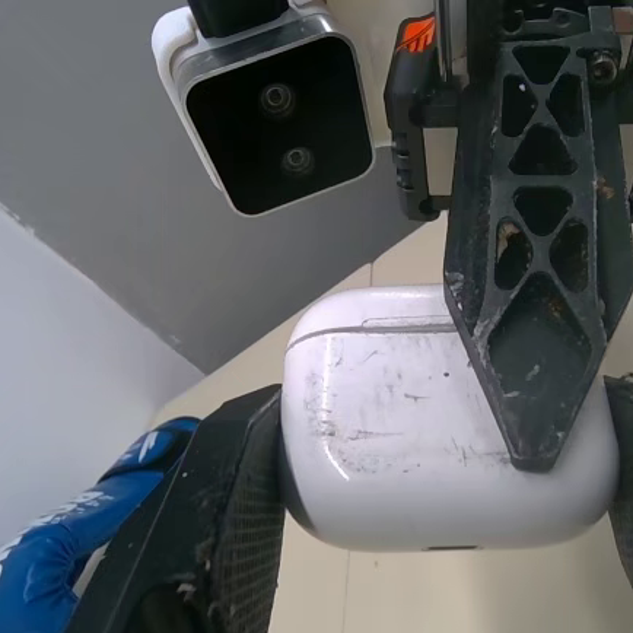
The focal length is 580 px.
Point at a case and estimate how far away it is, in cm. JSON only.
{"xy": [381, 430], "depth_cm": 8.3}
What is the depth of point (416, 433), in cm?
8.2
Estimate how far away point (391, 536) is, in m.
0.081
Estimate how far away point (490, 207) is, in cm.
8.3
